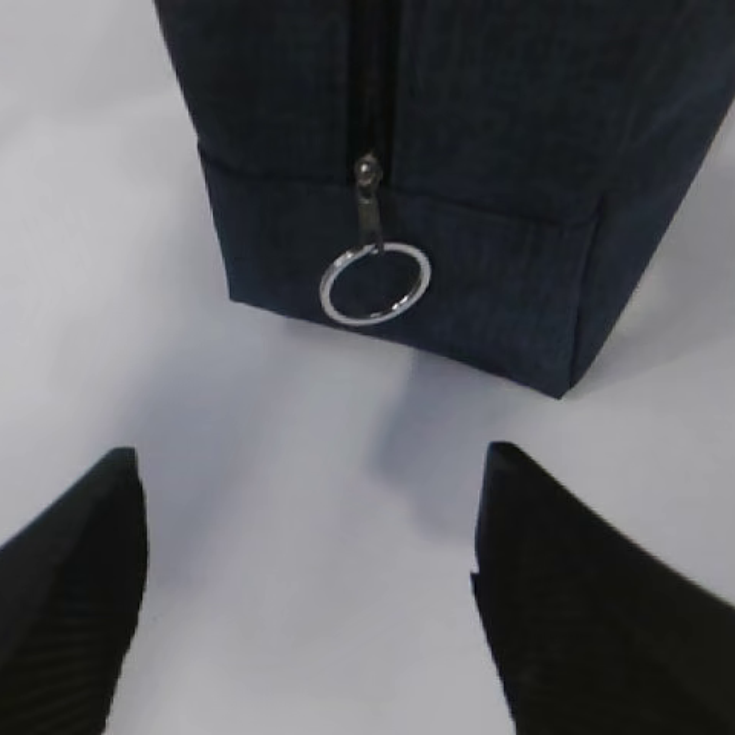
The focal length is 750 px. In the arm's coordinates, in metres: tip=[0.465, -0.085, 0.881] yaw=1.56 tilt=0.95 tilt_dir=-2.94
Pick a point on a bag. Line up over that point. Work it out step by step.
Bag: at (509, 146)
Spot straight below the gripper: (412, 605)
Error right in the image ≈ 0.041 m
Error up in the image ≈ 0.072 m
Image right, in the arm's axes = (cos(yaw), sin(yaw)) = (cos(1.56), sin(1.56)) = (0.011, 1.000)
Image up, in the arm's axes = (-sin(yaw), cos(yaw)) = (-1.000, 0.011)
Move = error right × image right + error up × image up = 0.041 × (0.011, 1.000) + 0.072 × (-1.000, 0.011) = (-0.072, 0.042) m
Target = tip + move = (0.465, -0.085) + (-0.072, 0.042) = (0.393, -0.043) m
Distance to move = √((-0.072)² + 0.042²) = 0.083 m
Lined up to begin with (within 0.02 m)? 0.083 ≥ 0.02, so no
